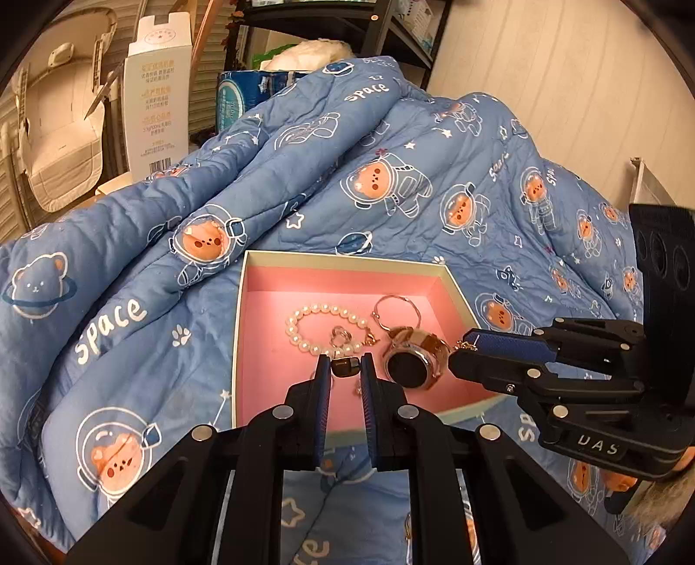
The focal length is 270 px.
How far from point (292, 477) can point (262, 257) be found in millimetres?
173

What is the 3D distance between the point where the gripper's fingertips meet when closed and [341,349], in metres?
0.092

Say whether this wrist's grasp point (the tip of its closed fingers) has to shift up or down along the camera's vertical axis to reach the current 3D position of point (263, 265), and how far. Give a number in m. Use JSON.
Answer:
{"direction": "up", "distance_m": 0.058}

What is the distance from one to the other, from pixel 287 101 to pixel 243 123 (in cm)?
7.0

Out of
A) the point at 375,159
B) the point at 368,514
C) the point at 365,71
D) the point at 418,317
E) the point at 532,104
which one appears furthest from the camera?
the point at 532,104

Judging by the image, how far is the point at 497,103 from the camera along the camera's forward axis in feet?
1.074

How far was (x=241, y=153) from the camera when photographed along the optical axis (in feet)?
0.901

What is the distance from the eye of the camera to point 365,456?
0.164 metres

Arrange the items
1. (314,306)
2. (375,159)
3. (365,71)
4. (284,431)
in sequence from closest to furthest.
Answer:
(284,431)
(314,306)
(375,159)
(365,71)

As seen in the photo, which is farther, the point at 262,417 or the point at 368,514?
the point at 368,514

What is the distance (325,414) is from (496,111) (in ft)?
1.620

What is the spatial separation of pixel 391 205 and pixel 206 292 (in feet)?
0.754

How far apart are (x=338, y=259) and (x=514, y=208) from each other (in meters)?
0.371

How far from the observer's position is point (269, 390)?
0.183 meters

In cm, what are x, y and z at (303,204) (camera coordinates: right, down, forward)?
(-5.1, -10.4, 29.9)

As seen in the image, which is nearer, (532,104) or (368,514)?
(368,514)

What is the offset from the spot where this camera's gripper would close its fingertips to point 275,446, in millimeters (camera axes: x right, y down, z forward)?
(-20, 8, -67)

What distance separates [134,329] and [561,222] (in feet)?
2.187

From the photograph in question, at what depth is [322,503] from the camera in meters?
0.133

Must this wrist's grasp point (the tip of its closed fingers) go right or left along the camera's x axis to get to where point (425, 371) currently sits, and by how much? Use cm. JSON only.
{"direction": "right", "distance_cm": 6.0}

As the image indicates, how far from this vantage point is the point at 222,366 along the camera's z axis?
0.592 ft

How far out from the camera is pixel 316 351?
0.698ft

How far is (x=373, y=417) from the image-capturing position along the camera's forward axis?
0.079 m

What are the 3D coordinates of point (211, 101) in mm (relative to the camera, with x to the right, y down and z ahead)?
(-794, -1121, 1106)

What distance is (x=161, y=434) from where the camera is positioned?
126 mm

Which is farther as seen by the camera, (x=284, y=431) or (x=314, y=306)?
(x=314, y=306)

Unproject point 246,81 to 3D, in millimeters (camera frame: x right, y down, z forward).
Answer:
(-174, -367, 330)
